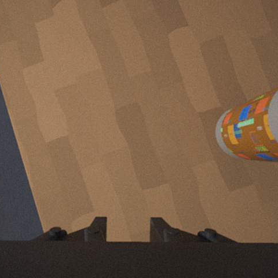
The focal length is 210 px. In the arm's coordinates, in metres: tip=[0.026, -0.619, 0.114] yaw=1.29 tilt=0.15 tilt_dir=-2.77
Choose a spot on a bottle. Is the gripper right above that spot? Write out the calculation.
Bottle: at (263, 125)
Spot straight below the gripper: (128, 188)
Error right in the picture ≈ 0.102 m
Error up in the picture ≈ 0.063 m
Picture right, in the arm's axes = (cos(yaw), sin(yaw)) = (cos(1.29), sin(1.29)) = (0.277, 0.961)
Picture up, in the arm's axes = (-sin(yaw), cos(yaw)) = (-0.961, 0.277)
Move = error right × picture right + error up × picture up = 0.102 × (0.277, 0.961) + 0.063 × (-0.961, 0.277) = (-0.032, 0.115) m
Target = tip + move = (0.026, -0.619) + (-0.032, 0.115) = (-0.006, -0.504) m
Length of the move = √((-0.032)² + 0.115²) = 0.119 m
Lined up (within 0.02 m)? 0.119 ≥ 0.02, so no
